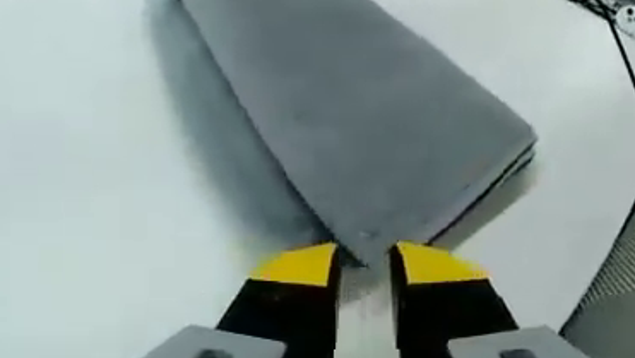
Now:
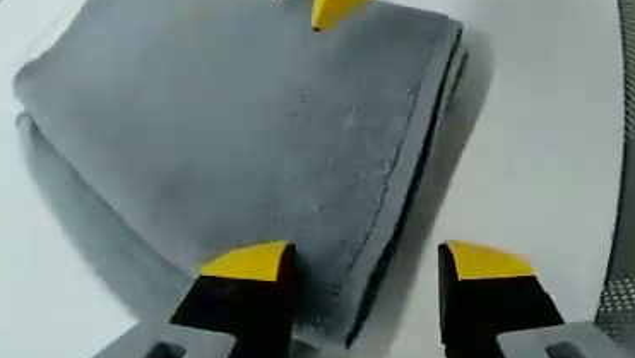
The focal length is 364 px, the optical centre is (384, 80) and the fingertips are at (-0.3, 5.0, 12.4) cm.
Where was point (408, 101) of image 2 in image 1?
[481, 165]
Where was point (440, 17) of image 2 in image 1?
[526, 125]
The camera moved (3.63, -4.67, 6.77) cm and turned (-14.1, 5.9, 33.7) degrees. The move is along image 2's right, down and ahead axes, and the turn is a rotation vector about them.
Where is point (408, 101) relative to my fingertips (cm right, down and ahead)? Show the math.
Match in image 1: (481, 165)
Lens distortion: small
Corrected for the turn = (481, 165) rotated by (14.1, -5.9, -33.7) degrees = (447, 23)
Parallax in y = 23 - 101 = -78 px
Pixels from centre = 23 - 80 = -57 px
Depth = (focal length · move down - pixels from centre · move ahead) / parallax = (364 · (-4.67) - (-57) · 6.77) / (-78) = (-1699.88 - (-385.89)) / (-78) = -1313.99 / (-78) = 16.8 cm
Right of the camera = (x - centre x) · depth / focal length = (408 - 384) · 16.8 / 364 = 1.1 cm
Down from the camera = (y - centre y) · depth / focal length = (101 - 80) · 16.8 / 364 = 1.0 cm
Offset = (right, down, depth) - fingertips = (1.1, 1.0, 16.8) - (-0.3, 5.0, 12.4) = (1.4, -4.0, 4.4) cm
Between the fingers? no
